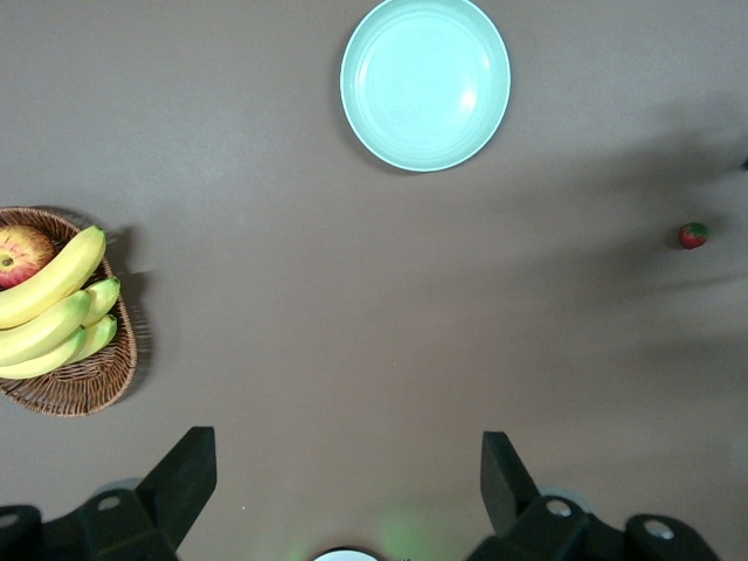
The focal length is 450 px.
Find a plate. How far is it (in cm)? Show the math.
Pixel: (424, 70)
Edges: (340, 85), (508, 85)
Apparent size = 508 − 340 = 168 px
Physical size ≈ 19.8 cm
Depth = focal length × physical size ÷ apparent size = 450 × 19.8 ÷ 168 = 53.0 cm
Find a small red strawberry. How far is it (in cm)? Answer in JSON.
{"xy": [694, 234], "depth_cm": 58.0}
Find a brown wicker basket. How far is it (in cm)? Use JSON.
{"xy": [87, 386], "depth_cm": 61.0}
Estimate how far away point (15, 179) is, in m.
0.556
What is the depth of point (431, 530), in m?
0.702
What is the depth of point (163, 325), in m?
0.607
